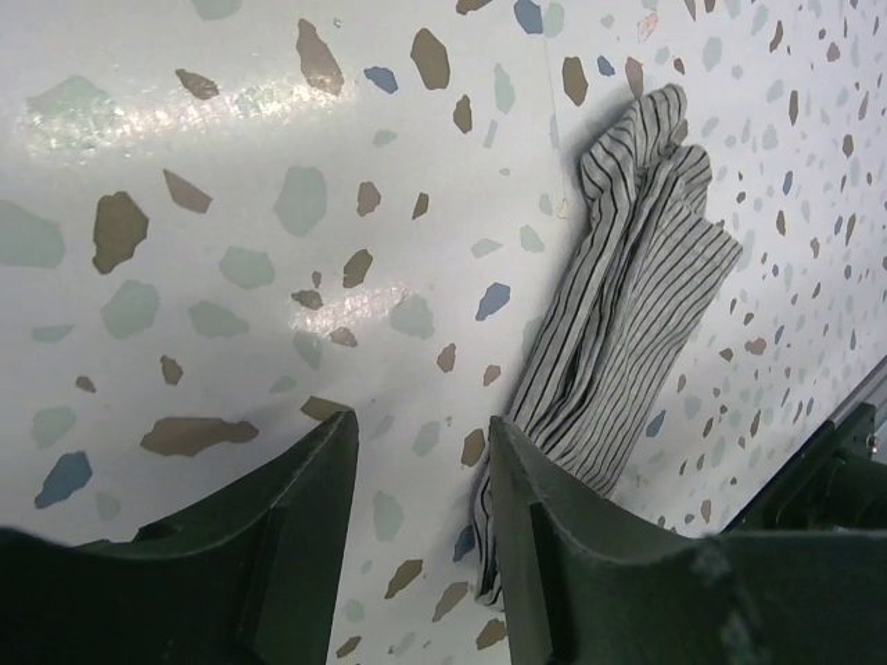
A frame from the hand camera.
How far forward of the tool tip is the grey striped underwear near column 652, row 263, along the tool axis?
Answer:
112 millimeters
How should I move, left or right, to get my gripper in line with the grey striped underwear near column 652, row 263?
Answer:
Right
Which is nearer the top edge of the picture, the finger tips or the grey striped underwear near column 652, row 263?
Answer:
The grey striped underwear near column 652, row 263
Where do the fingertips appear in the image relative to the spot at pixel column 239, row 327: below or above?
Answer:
Below
